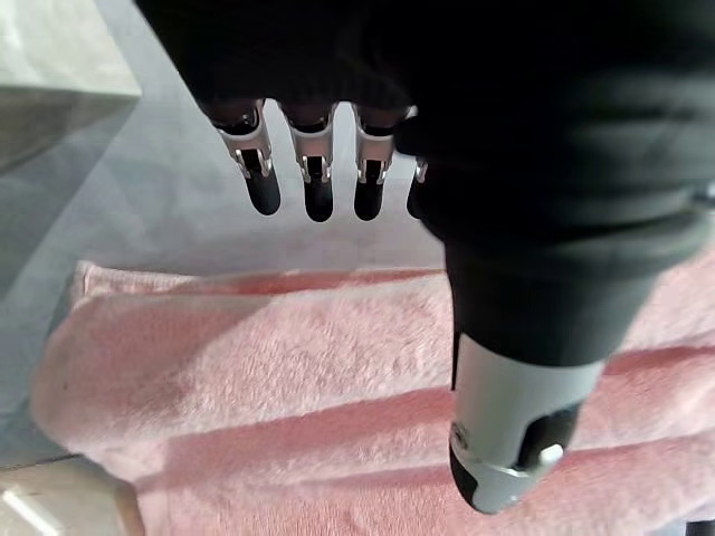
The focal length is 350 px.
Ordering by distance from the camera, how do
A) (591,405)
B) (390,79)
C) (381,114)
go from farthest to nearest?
(591,405), (381,114), (390,79)

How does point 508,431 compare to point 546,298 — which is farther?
point 508,431

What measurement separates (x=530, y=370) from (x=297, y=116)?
0.114 m

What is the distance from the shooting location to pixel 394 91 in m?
0.072

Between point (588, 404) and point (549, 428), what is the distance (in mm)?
172

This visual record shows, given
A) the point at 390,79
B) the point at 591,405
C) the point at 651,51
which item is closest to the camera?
the point at 651,51

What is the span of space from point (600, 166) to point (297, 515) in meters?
0.280

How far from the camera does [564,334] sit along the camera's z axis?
60 millimetres

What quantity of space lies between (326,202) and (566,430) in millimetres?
146

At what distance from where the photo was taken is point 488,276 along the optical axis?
2.42 inches

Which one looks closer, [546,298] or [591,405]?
[546,298]

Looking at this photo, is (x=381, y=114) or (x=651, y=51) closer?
(x=651, y=51)

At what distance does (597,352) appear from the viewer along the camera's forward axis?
0.065m

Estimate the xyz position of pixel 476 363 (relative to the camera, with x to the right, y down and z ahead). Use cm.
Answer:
(2.7, 1.8, 8.5)

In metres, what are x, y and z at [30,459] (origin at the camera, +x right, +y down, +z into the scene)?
(-0.363, 0.186, 0.378)

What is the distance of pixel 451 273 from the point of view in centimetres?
7.4

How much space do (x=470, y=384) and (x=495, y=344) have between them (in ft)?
0.072

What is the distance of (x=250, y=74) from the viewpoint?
0.080 metres

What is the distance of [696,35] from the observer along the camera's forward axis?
4.0 centimetres

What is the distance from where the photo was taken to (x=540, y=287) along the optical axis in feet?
0.182

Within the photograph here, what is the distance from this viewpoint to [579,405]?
78 millimetres

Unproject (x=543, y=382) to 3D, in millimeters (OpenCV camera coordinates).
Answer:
(35, 18, 69)
